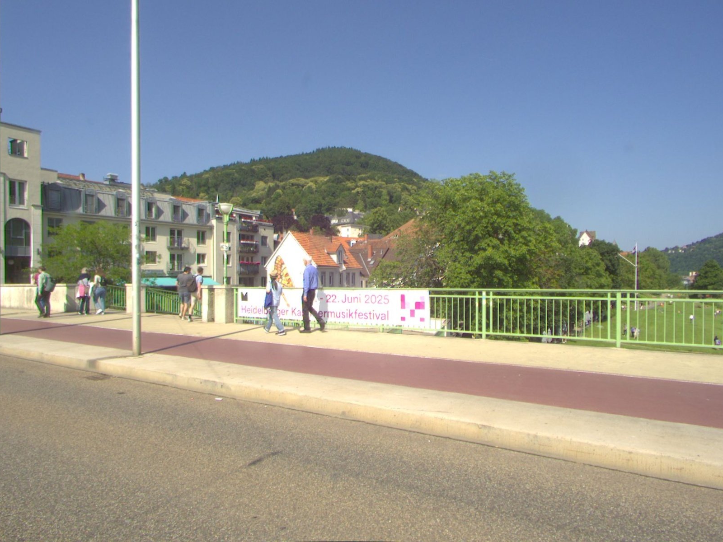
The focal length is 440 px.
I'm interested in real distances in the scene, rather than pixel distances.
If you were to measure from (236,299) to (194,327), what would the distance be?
1516 mm

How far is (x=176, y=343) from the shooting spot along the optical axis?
30.3 feet

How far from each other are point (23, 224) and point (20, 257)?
4663 mm

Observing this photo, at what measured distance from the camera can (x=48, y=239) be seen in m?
41.5

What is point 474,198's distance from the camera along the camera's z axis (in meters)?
31.1

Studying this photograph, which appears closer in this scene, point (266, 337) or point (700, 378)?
point (700, 378)

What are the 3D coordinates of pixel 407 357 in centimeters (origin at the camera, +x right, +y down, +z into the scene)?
(79, 142, 762)

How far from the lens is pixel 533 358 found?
24.6ft

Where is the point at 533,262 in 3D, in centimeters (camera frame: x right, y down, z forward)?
(1256, -61, 3291)

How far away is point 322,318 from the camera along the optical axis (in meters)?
10.7

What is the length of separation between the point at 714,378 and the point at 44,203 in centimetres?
5025

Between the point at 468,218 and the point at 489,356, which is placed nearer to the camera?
the point at 489,356

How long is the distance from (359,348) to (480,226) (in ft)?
71.1

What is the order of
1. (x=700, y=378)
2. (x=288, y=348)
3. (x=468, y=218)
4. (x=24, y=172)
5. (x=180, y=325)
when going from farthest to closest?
(x=24, y=172) → (x=468, y=218) → (x=180, y=325) → (x=288, y=348) → (x=700, y=378)

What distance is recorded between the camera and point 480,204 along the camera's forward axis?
2834 centimetres

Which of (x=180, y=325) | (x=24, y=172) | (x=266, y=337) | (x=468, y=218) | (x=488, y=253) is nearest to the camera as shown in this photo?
(x=266, y=337)

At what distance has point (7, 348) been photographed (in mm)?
9211

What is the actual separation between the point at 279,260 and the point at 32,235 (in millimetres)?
24131

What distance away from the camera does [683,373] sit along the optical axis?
20.8ft

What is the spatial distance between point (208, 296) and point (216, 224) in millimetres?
43666

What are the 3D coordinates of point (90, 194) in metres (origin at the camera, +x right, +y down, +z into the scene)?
(-27.70, -7.51, 44.54)

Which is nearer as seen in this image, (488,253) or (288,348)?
(288,348)

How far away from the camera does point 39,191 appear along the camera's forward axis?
39939 millimetres
